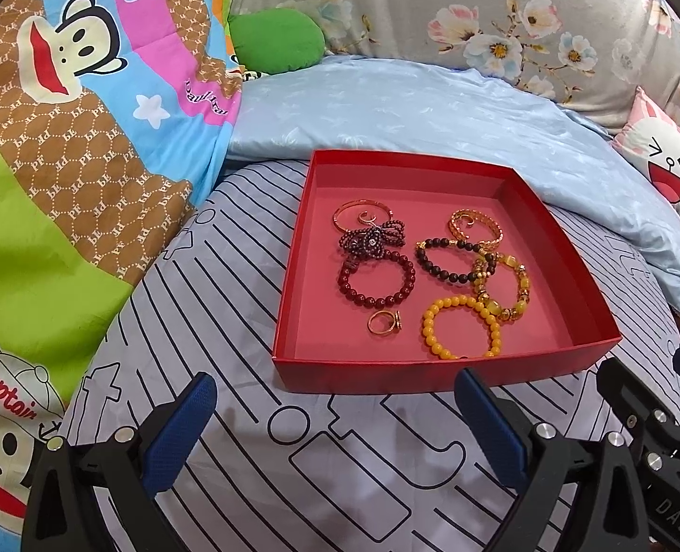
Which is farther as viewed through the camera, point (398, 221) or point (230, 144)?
point (230, 144)

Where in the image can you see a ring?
(384, 322)

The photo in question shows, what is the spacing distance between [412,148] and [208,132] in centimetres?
29.3

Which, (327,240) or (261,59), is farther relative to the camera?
(261,59)

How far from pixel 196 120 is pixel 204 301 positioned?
1.038 ft

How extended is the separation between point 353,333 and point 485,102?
73.3 cm

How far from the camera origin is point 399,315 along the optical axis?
211 millimetres

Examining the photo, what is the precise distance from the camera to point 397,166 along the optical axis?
0.305m

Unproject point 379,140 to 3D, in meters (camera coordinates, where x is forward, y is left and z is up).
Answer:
(0.342, -0.051, 0.174)

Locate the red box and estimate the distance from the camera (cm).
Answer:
(427, 376), 14.8 cm

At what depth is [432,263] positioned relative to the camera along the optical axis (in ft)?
0.812

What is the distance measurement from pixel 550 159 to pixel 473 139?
15.5cm

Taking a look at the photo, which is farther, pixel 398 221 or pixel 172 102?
pixel 172 102

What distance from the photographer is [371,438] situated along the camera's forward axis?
0.502ft

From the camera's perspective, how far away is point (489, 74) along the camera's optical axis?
777 mm

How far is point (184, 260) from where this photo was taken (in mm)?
247

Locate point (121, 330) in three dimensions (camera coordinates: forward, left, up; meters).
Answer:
(0.193, 0.185, -0.044)

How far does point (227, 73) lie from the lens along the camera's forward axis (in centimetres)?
51.2

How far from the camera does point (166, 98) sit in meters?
0.315
